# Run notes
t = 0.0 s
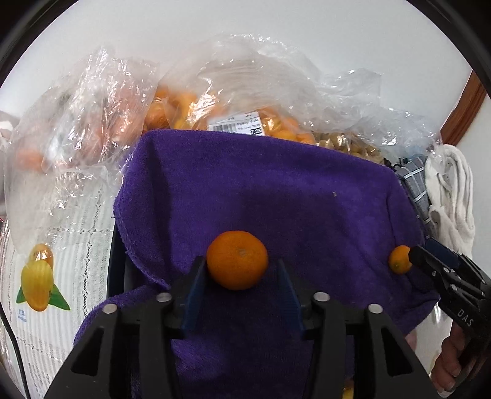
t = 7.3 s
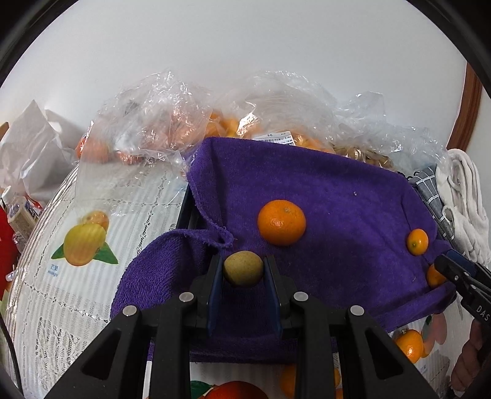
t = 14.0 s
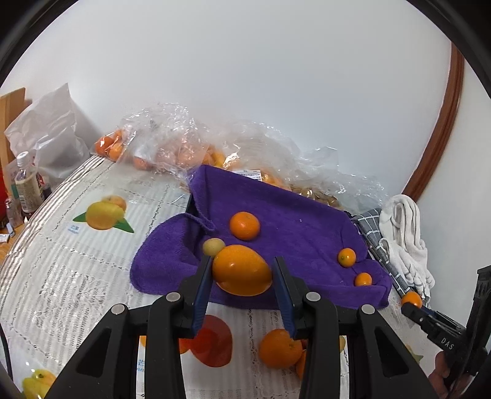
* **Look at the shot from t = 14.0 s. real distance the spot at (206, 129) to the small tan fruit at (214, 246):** 26.1 centimeters.
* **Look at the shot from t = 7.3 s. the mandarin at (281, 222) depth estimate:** 14.2 centimeters.
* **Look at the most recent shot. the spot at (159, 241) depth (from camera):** 16.2 centimeters.
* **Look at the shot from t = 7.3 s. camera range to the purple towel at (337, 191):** 22.4 centimeters.
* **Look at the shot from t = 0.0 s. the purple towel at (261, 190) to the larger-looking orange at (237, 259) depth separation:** 6.8 centimeters.
